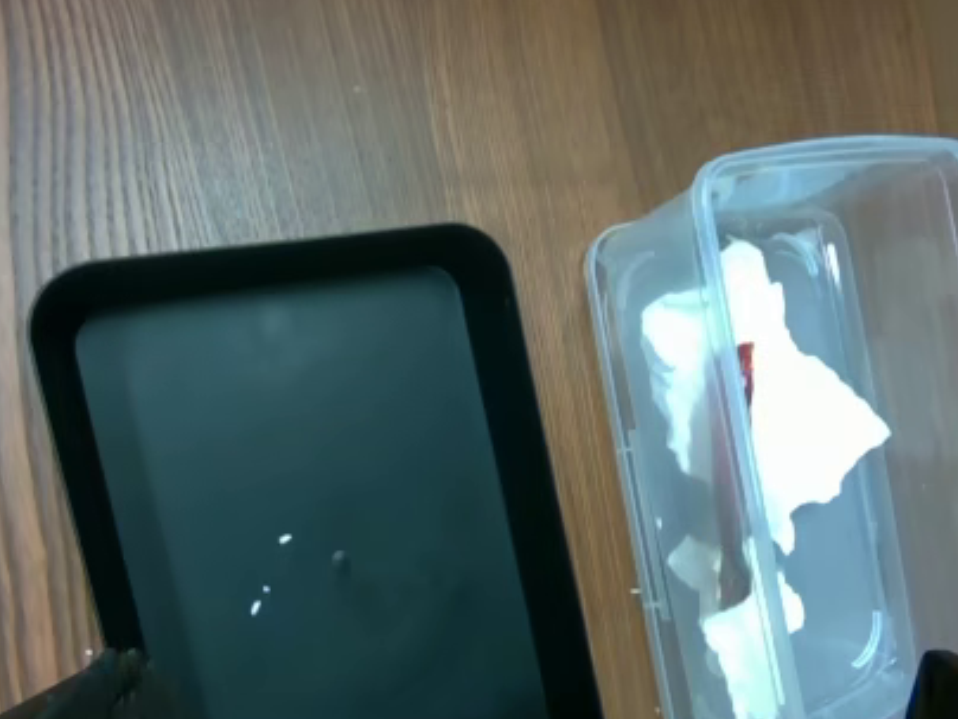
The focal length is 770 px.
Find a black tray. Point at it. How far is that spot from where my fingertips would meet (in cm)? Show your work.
Where the fingertips would meet: at (533, 692), depth ≈ 9.5 cm
Black tray: at (285, 383), depth ≈ 33.9 cm
Forward = object depth − fingertip depth = 33.9 − 9.5 = 24.4 cm
Right of the fingertips ≈ -11.2 cm
Down from the fingertips ≈ -5.0 cm
Distance = √(forward² + right² + down²) = √(24.4² + (-11.2)² + (-5.0)²) = 27.3 cm
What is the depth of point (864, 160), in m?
0.376
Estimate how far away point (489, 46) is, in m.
0.392
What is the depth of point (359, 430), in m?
0.352
